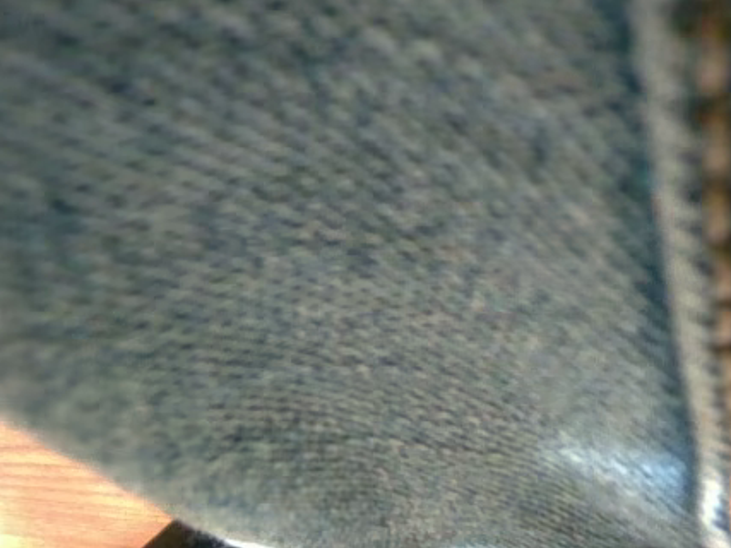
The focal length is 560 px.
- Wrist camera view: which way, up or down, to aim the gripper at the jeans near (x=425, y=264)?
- up
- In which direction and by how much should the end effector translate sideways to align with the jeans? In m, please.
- 0.006 m to the right
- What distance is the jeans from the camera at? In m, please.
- 0.057 m
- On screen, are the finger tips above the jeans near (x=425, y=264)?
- no
